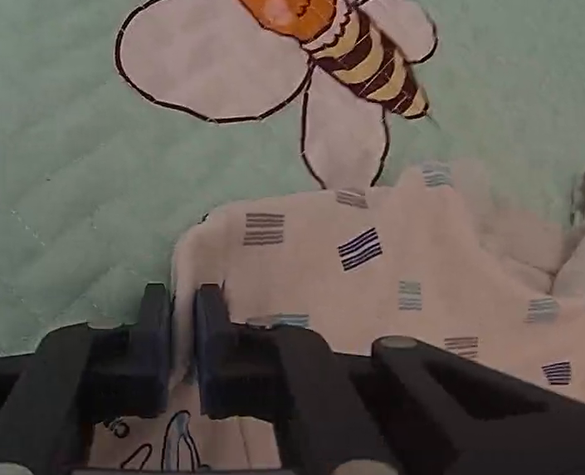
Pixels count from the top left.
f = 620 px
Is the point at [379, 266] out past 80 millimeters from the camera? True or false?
true
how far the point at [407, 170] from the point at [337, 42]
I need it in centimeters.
I get 6.6 centimeters.
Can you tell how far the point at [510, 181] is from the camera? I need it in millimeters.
The point at [510, 181] sits about 278 millimeters away.
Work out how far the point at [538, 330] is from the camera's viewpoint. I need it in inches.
Approximately 8.8 inches.
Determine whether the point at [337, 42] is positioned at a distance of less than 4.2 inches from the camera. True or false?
false
